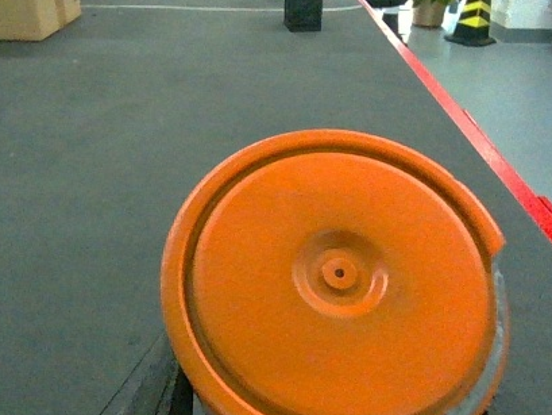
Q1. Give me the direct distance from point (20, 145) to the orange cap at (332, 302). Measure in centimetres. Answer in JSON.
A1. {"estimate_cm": 74.8}

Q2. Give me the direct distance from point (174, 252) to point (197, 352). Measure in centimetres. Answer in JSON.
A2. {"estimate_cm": 1.3}

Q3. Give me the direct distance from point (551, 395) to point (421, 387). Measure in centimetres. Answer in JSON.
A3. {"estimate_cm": 40.3}

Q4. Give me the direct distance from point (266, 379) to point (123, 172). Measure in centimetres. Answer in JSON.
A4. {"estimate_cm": 63.4}

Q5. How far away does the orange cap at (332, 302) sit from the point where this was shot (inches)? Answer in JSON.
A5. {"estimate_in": 2.7}

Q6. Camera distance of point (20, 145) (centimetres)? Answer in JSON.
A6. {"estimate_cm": 72.0}

